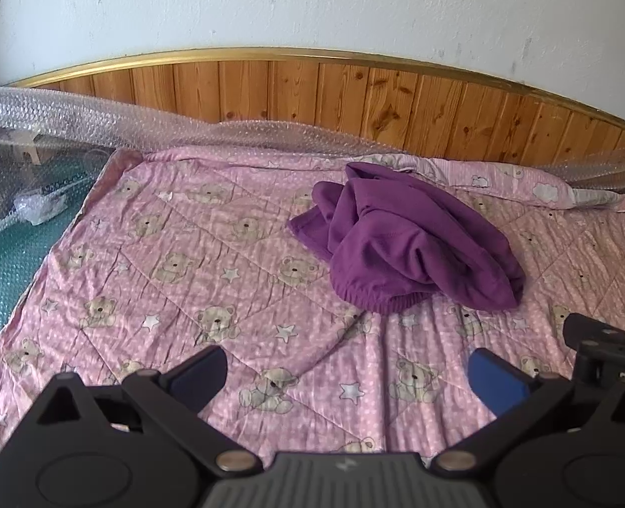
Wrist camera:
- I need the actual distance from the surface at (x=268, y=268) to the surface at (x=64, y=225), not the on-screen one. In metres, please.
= 0.411
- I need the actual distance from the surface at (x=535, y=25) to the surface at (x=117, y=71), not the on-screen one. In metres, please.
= 0.798
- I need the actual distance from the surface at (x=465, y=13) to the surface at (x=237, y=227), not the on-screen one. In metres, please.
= 0.544
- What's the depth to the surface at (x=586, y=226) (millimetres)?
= 640
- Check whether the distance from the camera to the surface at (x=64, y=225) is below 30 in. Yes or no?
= Yes.
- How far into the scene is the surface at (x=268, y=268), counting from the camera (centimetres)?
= 51.1
